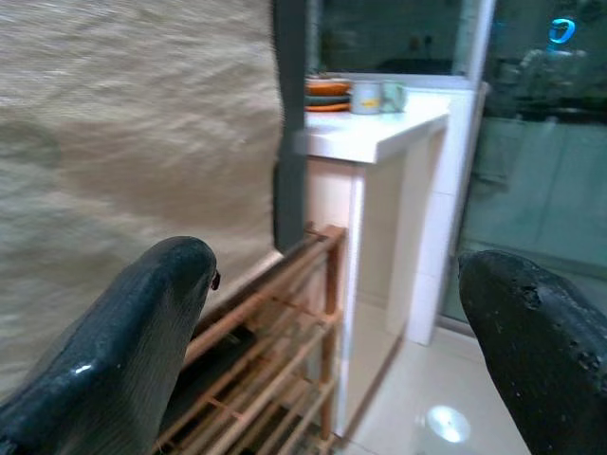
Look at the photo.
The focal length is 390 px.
* **which farther the surface at (218, 150) or the surface at (462, 61):** the surface at (462, 61)
* **depth difference (the surface at (435, 113) farther than the surface at (203, 341)):** 22.2 in
* **Euclidean the surface at (218, 150)–the surface at (462, 61):** 36.5 in
* **the surface at (220, 173) observed depth:** 15.0 in
* **3D dist the surface at (435, 113) to the surface at (220, 173):** 29.8 in
